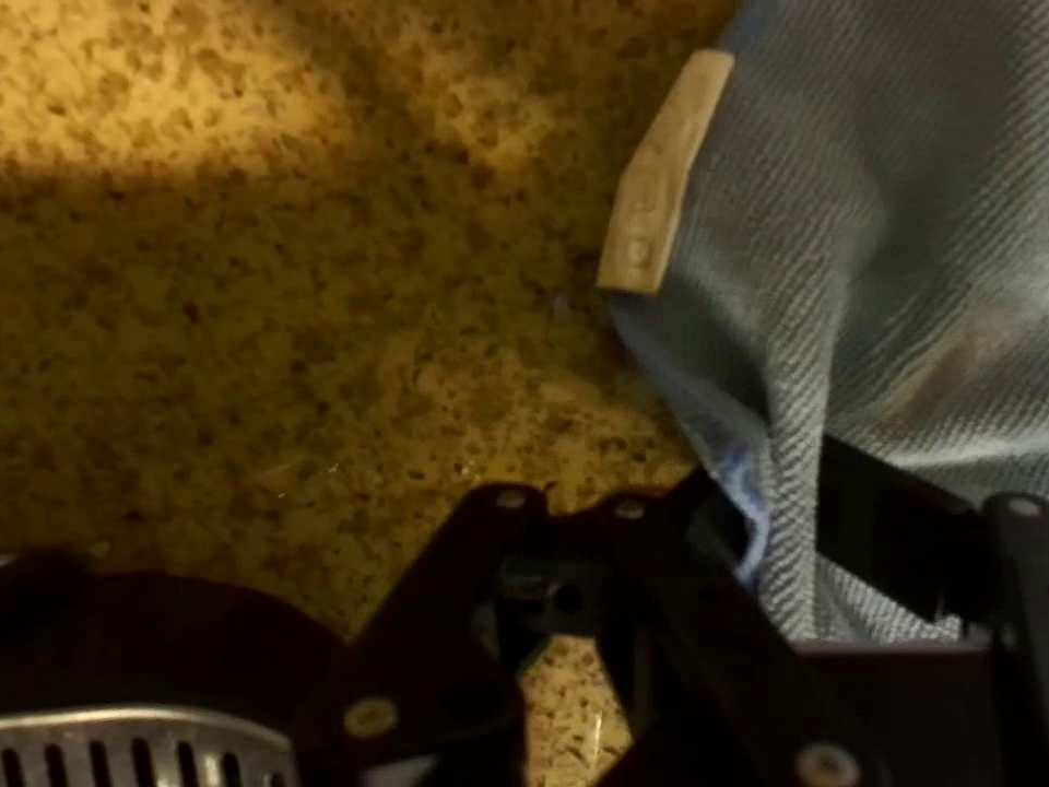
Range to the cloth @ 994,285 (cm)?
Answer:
15.9 centimetres
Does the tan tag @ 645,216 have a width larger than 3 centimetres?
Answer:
no
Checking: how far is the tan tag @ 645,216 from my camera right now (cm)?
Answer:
15.7 centimetres
